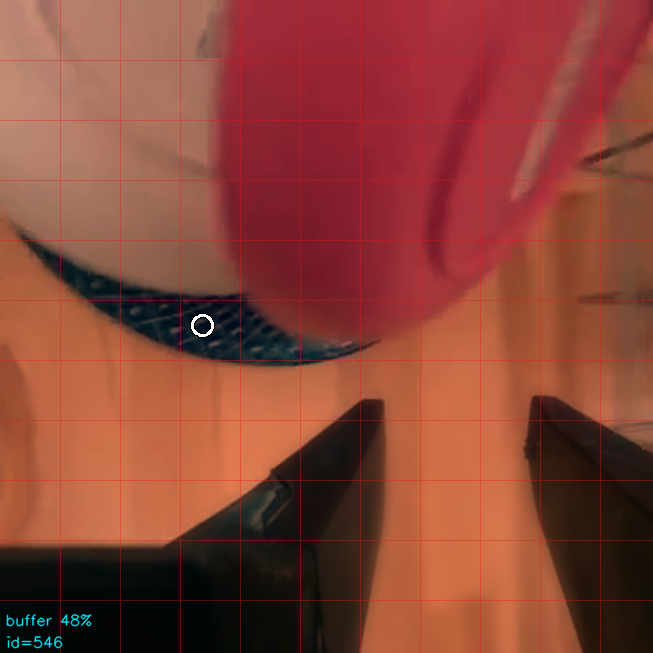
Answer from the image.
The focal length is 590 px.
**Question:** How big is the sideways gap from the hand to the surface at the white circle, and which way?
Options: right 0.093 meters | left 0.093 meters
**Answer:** left 0.093 meters

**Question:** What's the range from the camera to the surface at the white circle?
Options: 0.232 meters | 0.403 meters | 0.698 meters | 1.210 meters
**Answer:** 0.232 meters

